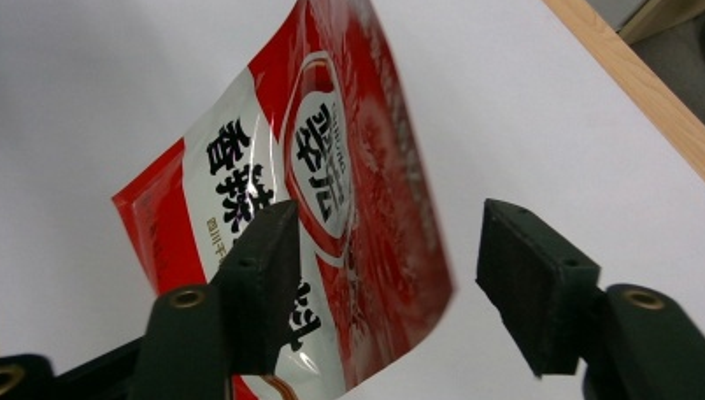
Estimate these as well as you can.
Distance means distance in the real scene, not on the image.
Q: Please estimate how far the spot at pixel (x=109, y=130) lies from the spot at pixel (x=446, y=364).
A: 26.3 centimetres
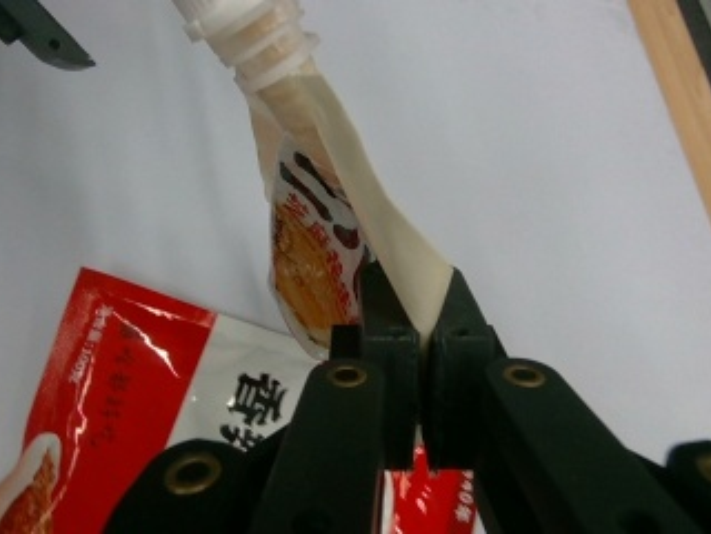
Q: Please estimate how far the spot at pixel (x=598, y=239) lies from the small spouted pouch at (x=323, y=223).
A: 26.8 centimetres
